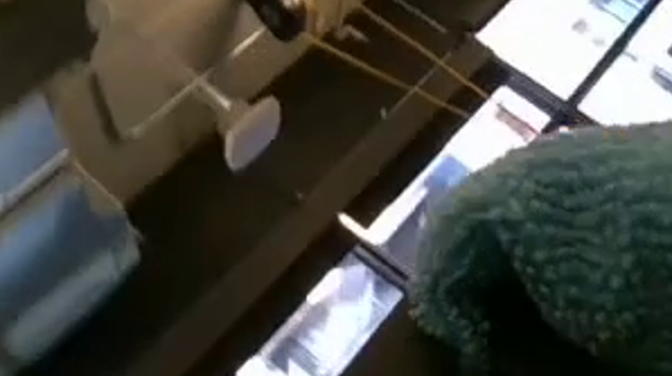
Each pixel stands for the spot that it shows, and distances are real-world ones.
Measure the straight-line distance from point (64, 73) to point (109, 327).
1.4 m.
Depth reading at point (64, 73)?
2.2 m.
Give the depth of point (25, 280) relative to the camera.
2.5 m.
